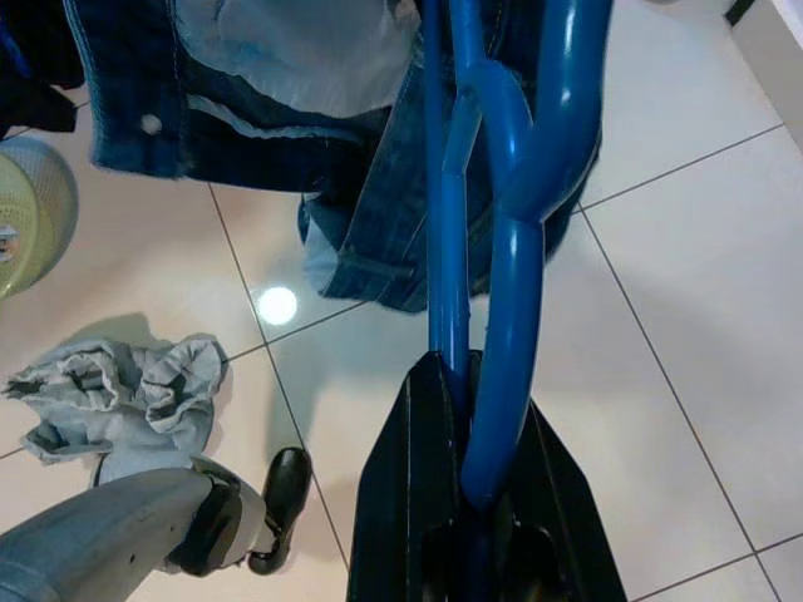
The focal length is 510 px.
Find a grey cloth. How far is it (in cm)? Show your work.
Position in the image: (116, 400)
Edge pixels: (40, 422), (218, 385)
Apparent size = √((218 - 40)² + (422 - 385)²) = 182 px
Real size ≈ 28.4 cm
Depth = focal length × real size / apparent size = 510 × 28.4 / 182 = 79.6 cm
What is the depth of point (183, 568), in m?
0.435
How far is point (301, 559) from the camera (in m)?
0.743
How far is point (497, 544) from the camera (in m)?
0.069
